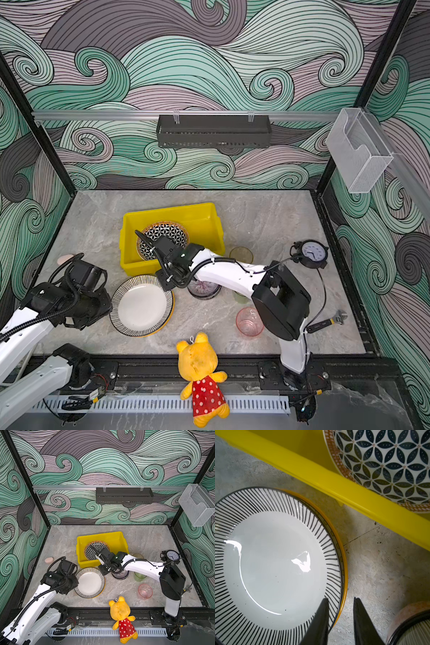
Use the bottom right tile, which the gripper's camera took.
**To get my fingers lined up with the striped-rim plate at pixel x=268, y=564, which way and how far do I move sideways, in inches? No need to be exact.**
Estimate: 4 inches left.

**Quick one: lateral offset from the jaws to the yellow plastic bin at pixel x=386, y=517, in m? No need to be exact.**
That's 0.03 meters right.

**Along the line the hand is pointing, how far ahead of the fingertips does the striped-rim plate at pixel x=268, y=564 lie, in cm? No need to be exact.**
8 centimeters more.

